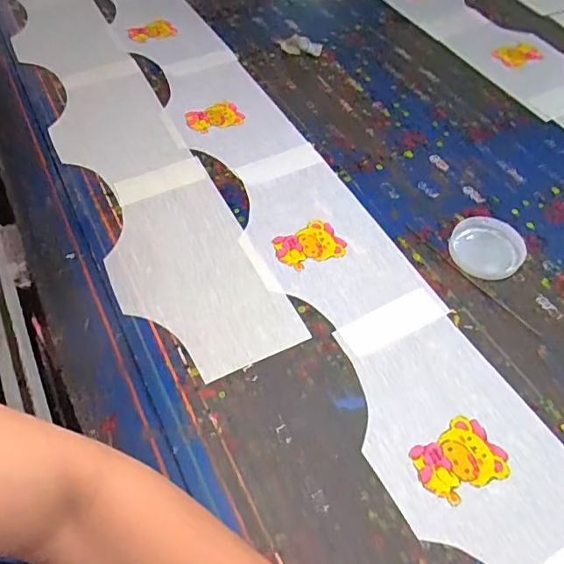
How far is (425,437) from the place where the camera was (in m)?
0.506

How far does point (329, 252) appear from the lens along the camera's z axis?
64.8cm

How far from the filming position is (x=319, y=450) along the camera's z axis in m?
0.497

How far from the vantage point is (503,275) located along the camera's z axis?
0.627 metres

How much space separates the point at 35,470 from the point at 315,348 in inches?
13.07

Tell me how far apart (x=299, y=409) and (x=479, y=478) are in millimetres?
187

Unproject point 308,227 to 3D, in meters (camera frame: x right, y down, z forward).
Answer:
(0.036, -0.074, 0.671)

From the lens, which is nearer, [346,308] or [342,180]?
[346,308]

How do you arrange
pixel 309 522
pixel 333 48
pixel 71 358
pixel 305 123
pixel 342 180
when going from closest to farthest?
pixel 309 522 → pixel 71 358 → pixel 342 180 → pixel 305 123 → pixel 333 48

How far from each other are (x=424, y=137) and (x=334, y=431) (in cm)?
49.9

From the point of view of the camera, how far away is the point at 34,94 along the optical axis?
882 mm

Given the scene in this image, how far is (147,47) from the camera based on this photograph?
2.979 ft

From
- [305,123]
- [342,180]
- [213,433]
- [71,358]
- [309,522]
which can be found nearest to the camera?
[309,522]

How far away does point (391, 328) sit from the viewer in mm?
579

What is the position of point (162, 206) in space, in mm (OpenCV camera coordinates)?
(-167, -106, 698)

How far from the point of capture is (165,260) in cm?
64.1

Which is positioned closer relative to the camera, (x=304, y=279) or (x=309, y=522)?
(x=309, y=522)

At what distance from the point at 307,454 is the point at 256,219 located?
32.1cm

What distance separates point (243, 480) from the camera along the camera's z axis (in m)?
0.483

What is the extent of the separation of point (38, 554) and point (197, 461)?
0.204 m

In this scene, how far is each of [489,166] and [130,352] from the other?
1.898 feet

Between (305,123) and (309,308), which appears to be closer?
(309,308)

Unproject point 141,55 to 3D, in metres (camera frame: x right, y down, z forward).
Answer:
(-0.254, -0.409, 0.901)
